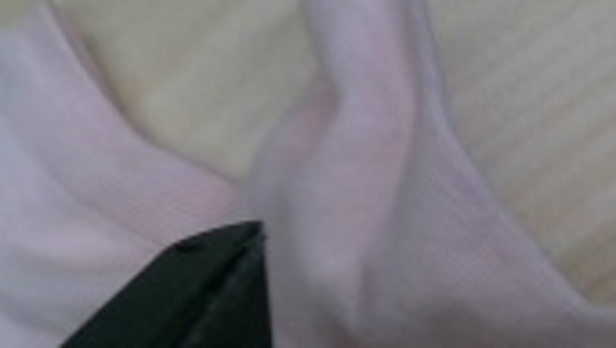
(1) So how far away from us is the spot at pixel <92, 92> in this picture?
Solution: 178 millimetres
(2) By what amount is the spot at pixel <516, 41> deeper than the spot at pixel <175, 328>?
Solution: 94 millimetres
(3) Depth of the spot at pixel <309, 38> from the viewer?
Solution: 179 millimetres
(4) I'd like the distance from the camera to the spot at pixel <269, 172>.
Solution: 168 millimetres
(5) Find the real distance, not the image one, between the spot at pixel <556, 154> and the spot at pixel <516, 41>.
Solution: 28 millimetres
